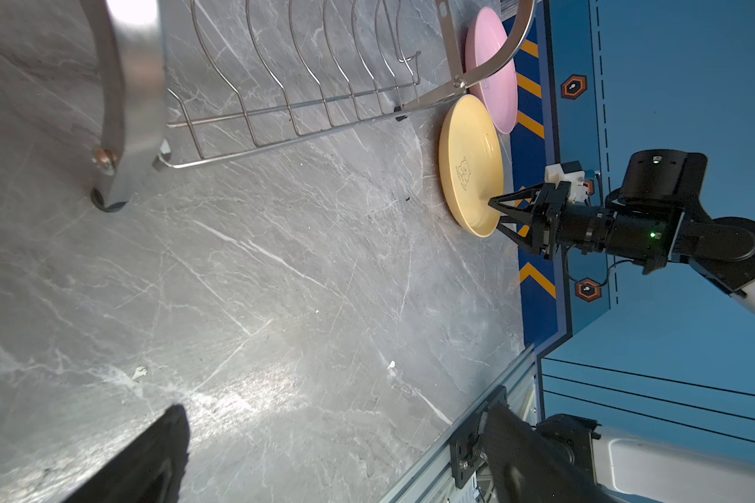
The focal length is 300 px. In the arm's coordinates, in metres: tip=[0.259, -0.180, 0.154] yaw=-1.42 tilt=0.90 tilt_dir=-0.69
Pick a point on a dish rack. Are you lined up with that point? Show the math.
Dish rack: at (121, 5)
Spot straight below the gripper: (184, 348)
Error right in the image ≈ -0.060 m
Error up in the image ≈ 0.094 m
Image right, in the arm's axes = (cos(yaw), sin(yaw)) = (cos(-1.42), sin(-1.42)) = (0.150, -0.989)
Image up, in the arm's axes = (-sin(yaw), cos(yaw)) = (0.989, 0.150)
Move = error right × image right + error up × image up = -0.060 × (0.150, -0.989) + 0.094 × (0.989, 0.150) = (0.084, 0.073) m
New position = tip + move = (0.259, -0.180) + (0.084, 0.073) = (0.343, -0.107) m
Length of the move = √(0.084² + 0.073²) = 0.111 m
Lined up (within 0.02 m)? 0.111 ≥ 0.02, so no
